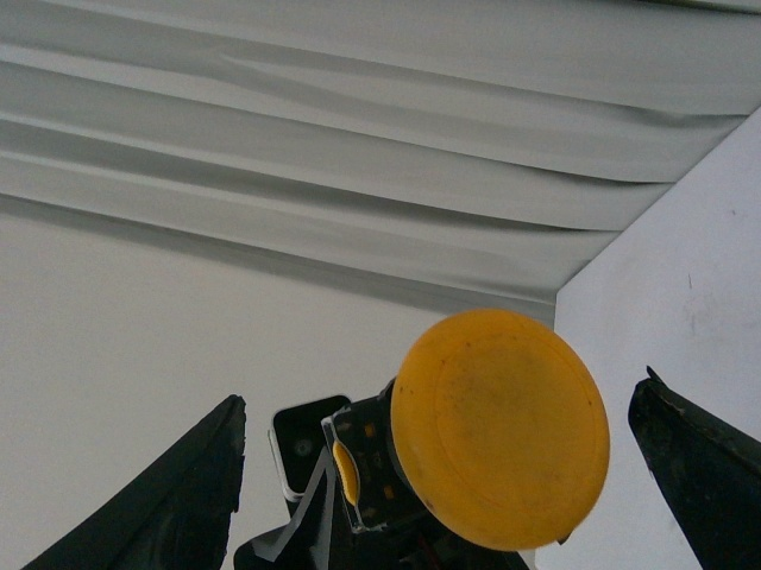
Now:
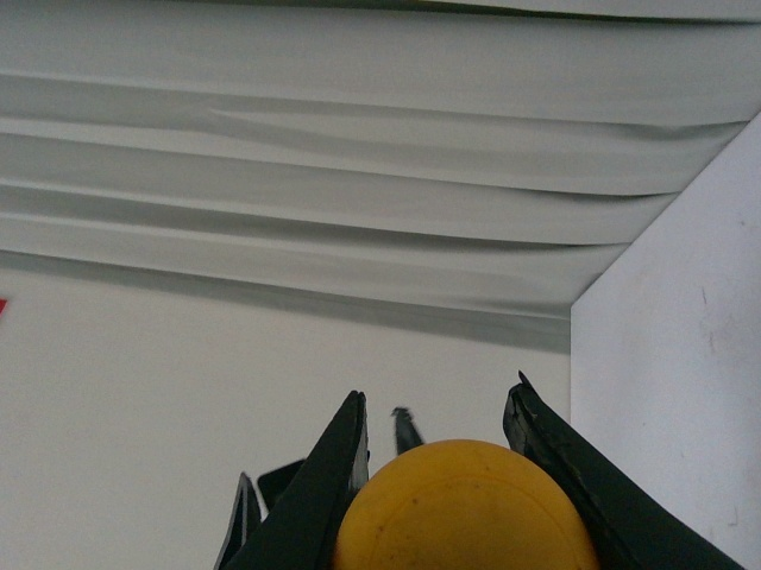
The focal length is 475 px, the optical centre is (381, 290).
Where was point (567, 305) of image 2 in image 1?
[554, 290]
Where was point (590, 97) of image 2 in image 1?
[602, 76]
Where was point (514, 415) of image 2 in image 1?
on the gripper
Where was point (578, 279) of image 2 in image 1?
[567, 264]
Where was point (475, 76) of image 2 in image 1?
[493, 43]
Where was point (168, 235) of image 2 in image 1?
[164, 188]
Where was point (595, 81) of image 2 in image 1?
[609, 59]
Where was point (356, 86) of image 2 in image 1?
[375, 42]
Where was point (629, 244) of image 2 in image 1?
[621, 231]
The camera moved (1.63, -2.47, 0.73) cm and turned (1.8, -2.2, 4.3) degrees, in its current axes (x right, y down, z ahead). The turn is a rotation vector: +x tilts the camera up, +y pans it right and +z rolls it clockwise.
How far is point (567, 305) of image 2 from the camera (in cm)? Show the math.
In image 1: (554, 290)
Lens distortion: small
Corrected for the turn = (554, 290) rotated by (-1.8, 2.2, -4.3) degrees = (575, 291)
Shift in y = 291 − 305 = -14 px
Pixels from centre = 291 − 290 = 1 px
Depth = (focal length × move down − pixels from centre × move ahead) ÷ shift = (475 × (-2.47) − 1 × 0.73) ÷ (-14) = (-1173.25 − 0.73) ÷ (-14) = -1173.98 ÷ (-14) = 83.9 cm
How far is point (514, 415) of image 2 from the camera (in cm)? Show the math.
In image 1: it moves with the camera, so can't triangulate
Estimated depth ≈ 9.6 cm
